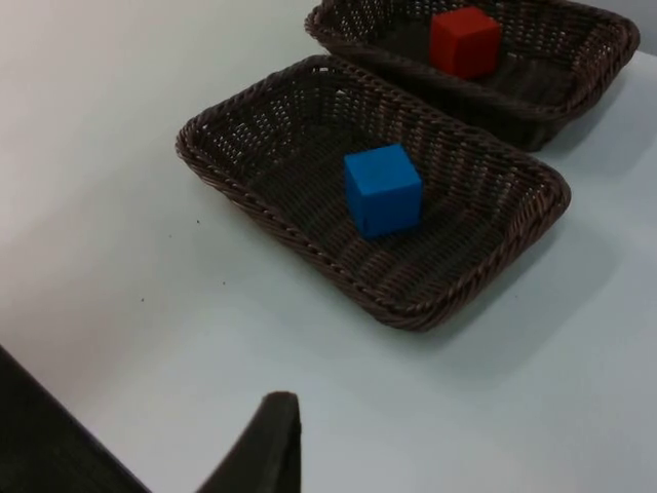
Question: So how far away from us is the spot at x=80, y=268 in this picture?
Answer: About 52.5 centimetres.

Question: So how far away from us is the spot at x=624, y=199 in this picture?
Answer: About 54.6 centimetres.

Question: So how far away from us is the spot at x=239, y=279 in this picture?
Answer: About 50.9 centimetres.

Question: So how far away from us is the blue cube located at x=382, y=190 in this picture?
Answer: About 47.7 centimetres.

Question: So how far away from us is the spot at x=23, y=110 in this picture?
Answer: About 67.7 centimetres.

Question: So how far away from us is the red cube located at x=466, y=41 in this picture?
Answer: About 60.6 centimetres.

